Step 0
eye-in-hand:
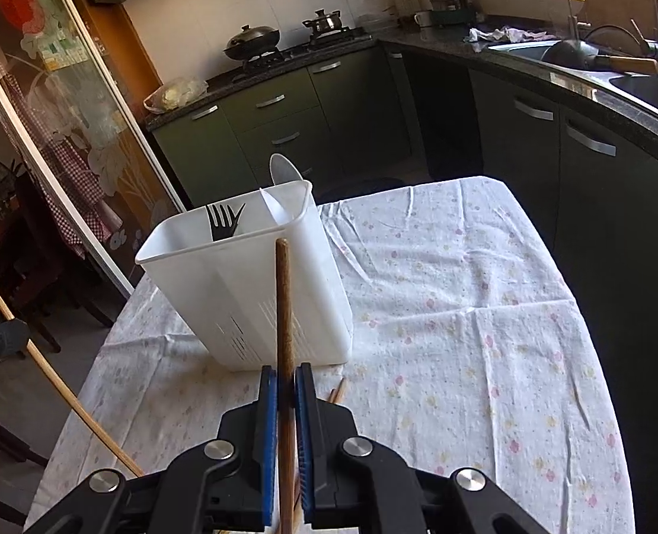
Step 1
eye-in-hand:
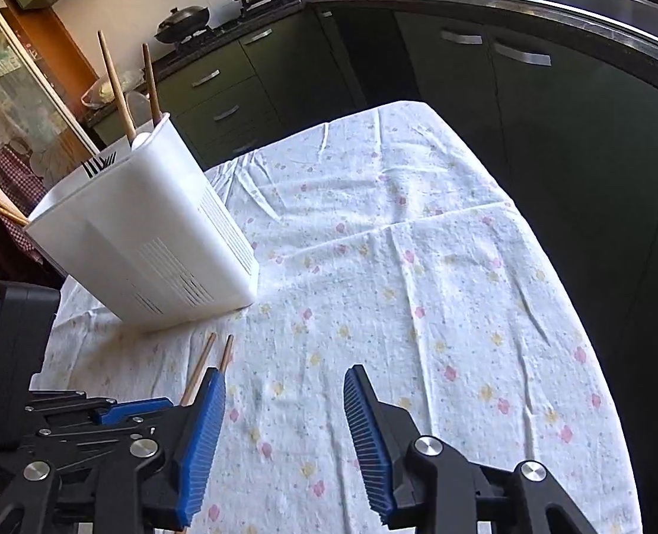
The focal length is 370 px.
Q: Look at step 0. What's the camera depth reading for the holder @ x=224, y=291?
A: 10.6 inches
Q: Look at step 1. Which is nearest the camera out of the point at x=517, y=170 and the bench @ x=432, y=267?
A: The bench @ x=432, y=267
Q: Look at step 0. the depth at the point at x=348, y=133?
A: 73.6 inches
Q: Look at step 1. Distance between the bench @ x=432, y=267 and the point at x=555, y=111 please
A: 17.7 inches
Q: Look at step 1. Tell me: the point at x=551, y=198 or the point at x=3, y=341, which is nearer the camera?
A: The point at x=3, y=341
